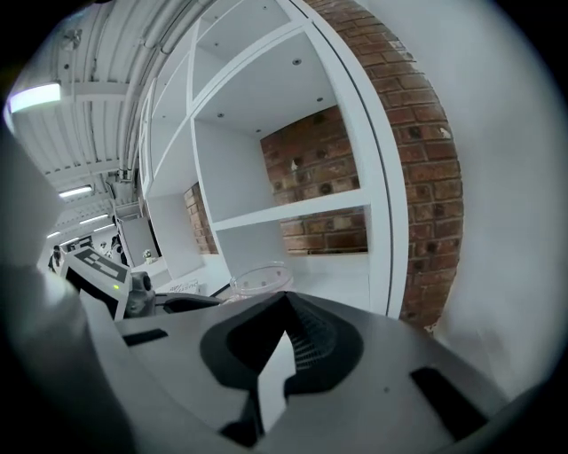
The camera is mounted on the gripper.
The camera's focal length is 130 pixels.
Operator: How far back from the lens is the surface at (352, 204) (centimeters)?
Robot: 12.1 cm
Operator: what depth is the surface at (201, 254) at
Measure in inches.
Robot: 33.3 in
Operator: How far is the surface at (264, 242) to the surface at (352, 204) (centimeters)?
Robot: 28.2 cm
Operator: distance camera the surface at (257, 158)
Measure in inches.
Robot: 14.8 in
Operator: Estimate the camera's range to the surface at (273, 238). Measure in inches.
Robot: 15.9 in
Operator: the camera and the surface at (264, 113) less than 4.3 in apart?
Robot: no
